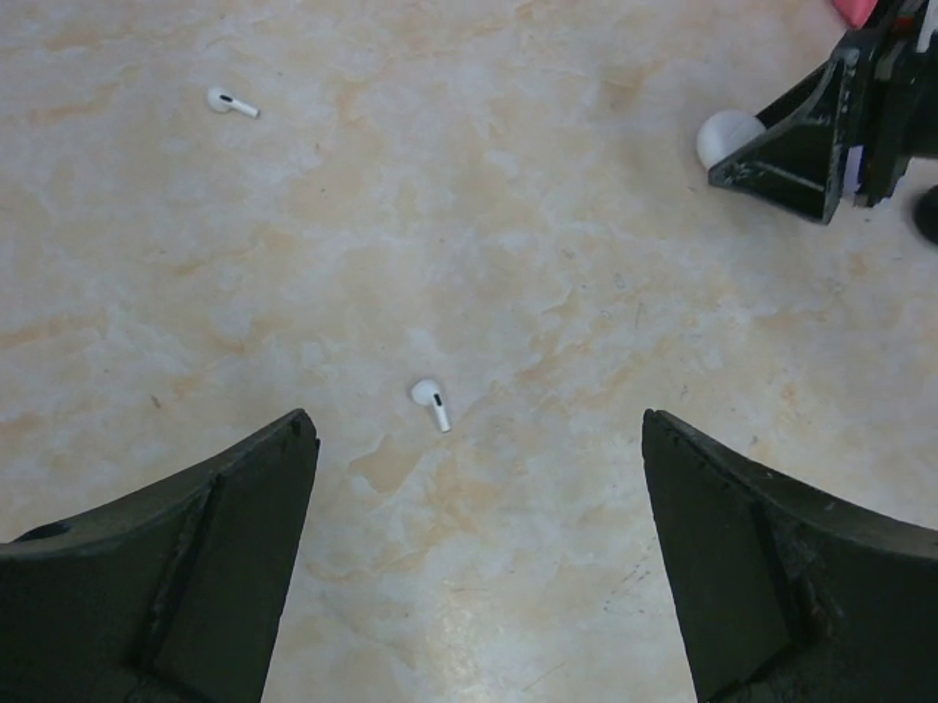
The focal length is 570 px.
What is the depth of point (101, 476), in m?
0.310
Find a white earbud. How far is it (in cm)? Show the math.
Location: (425, 394)
Opposite edges: (418, 384), (448, 417)
Size in the image = sqrt((448 - 418)**2 + (417 - 384)**2) = 45 px
Physical size ~ 2.6 cm
Distance = focal length * physical size / size in the image = 570 * 2.6 / 45 = 32.9 cm
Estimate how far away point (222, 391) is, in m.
0.328
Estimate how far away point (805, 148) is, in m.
0.309
